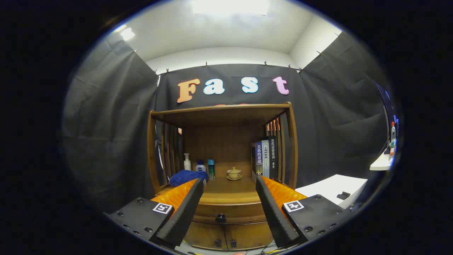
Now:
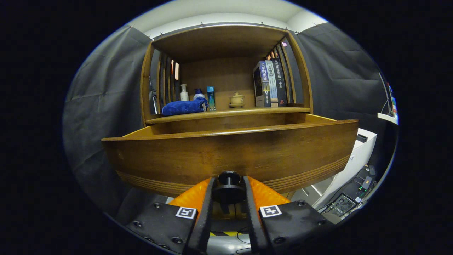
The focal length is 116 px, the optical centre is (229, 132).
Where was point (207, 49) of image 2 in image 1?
[208, 122]
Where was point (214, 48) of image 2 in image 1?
[215, 121]
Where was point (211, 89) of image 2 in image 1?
[212, 162]
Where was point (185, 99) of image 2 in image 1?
[188, 168]
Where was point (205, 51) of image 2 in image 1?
[207, 123]
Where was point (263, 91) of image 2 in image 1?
[256, 172]
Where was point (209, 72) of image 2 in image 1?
[210, 141]
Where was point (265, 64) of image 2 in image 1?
[261, 145]
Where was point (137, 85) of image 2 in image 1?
[143, 131]
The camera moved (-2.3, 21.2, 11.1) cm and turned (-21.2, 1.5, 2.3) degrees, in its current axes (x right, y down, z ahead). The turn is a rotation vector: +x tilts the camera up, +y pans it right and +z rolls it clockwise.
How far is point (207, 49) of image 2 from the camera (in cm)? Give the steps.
Match in image 1: (208, 122)
Lens distortion: too large to triangulate
Depth by eye ≈ 44.5 cm
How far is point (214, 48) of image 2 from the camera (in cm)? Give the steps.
Match in image 1: (215, 121)
Lens distortion: too large to triangulate
Depth by eye ≈ 44.4 cm
